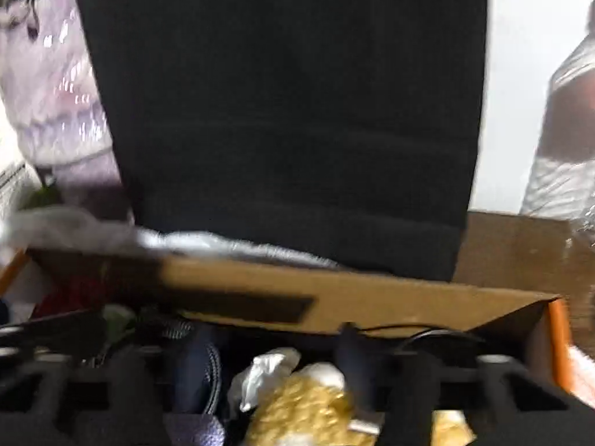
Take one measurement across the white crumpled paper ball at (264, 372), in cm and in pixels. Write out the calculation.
Real size ~ 4.1 cm
Opposite edges: (228, 409), (290, 347)
Size in the image = sqrt((290 - 228)**2 + (409 - 347)**2) = 88 px
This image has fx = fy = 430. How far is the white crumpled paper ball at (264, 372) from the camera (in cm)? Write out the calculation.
Depth = focal length * real size / size in the image = 430 * 4.1 / 88 = 20.0 cm
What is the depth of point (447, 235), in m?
0.265
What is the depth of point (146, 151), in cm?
31.0
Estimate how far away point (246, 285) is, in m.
0.215
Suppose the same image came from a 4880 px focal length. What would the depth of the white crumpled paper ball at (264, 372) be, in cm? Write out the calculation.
Depth = focal length * real size / size in the image = 4880 * 4.1 / 88 = 227.4 cm
